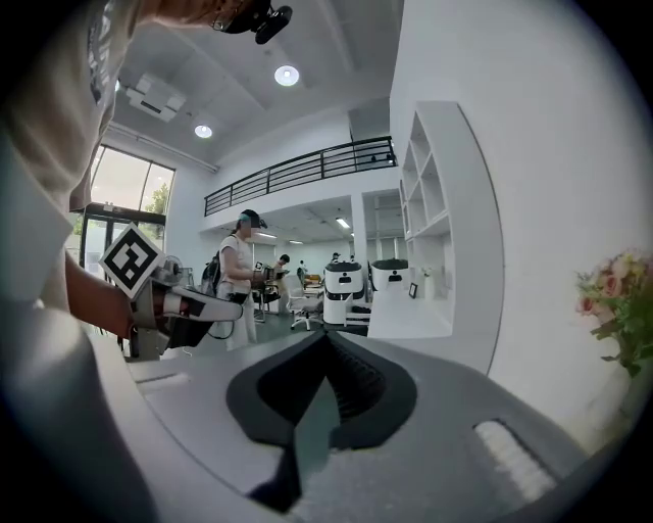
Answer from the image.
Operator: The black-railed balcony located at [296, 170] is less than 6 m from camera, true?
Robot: yes
